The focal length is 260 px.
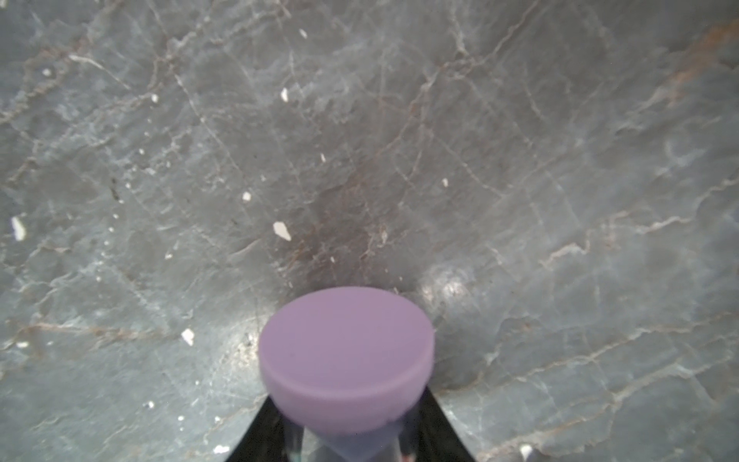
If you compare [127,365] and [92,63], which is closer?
[92,63]

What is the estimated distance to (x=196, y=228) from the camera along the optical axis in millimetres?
84

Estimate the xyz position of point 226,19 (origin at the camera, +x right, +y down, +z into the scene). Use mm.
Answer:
(-36, -55, 72)

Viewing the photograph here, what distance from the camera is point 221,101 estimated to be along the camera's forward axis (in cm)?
7.6

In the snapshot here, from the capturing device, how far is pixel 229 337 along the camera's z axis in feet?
0.305

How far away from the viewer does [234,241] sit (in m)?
0.085

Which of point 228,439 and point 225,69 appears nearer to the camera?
point 225,69

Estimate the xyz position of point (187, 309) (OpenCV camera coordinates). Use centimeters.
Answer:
(-5.9, 2.5, 9.0)

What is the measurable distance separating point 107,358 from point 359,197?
107 mm

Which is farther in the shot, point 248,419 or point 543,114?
point 248,419

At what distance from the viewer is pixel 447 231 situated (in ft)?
0.280

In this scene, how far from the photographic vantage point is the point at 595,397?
0.100 metres

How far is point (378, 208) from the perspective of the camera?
3.29 inches

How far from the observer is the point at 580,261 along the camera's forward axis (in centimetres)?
8.8

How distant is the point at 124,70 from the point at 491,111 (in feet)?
0.353

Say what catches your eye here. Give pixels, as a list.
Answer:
- purple hourglass (348, 352)

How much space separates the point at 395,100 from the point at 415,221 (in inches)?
1.37

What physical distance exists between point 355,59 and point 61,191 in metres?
0.099
